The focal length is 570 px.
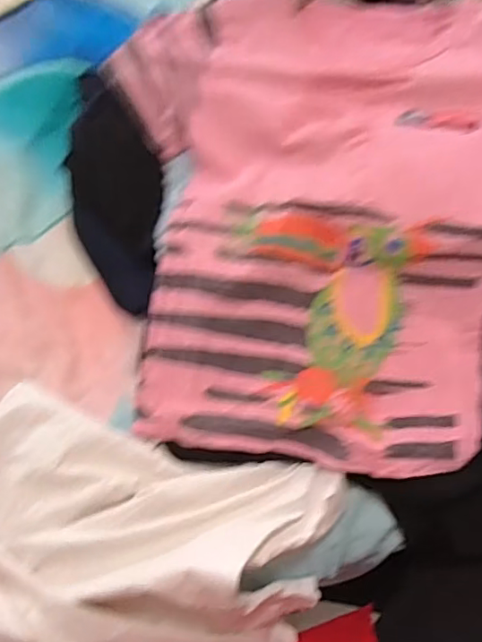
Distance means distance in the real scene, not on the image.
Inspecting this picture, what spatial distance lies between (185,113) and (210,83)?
0.103 feet

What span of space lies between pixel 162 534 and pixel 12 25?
51.8 cm

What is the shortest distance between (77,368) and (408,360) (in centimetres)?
28.5

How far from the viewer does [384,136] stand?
1.677 ft

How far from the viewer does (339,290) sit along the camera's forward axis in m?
0.492

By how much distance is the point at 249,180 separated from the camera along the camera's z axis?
0.524m

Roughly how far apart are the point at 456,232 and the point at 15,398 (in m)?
0.374

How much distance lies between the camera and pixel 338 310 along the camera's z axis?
1.603ft

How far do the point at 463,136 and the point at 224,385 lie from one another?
0.850 ft

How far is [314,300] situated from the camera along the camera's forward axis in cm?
48.8

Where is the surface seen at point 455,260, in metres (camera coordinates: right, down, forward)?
(0.160, -0.036, 0.482)

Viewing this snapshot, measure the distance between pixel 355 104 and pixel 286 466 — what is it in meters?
0.297

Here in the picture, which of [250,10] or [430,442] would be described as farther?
[250,10]

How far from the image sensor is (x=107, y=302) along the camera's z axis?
0.541m

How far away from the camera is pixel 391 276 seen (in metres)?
0.490

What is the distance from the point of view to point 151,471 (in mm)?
464

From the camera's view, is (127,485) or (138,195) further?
(138,195)

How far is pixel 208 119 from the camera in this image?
557 millimetres

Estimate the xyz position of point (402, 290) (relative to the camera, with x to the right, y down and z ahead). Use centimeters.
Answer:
(12.6, -1.5, 49.4)

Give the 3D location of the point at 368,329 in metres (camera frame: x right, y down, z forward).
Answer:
(0.100, 0.015, 0.489)

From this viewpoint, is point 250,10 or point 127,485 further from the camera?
point 250,10
